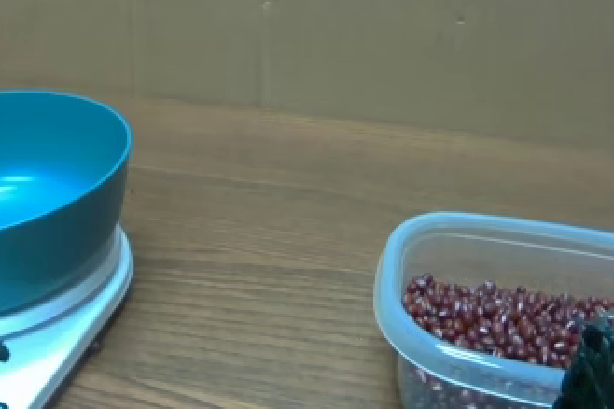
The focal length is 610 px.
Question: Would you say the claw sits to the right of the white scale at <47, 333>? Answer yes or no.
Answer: yes

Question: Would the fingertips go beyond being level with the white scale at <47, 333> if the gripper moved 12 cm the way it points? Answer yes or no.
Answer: no

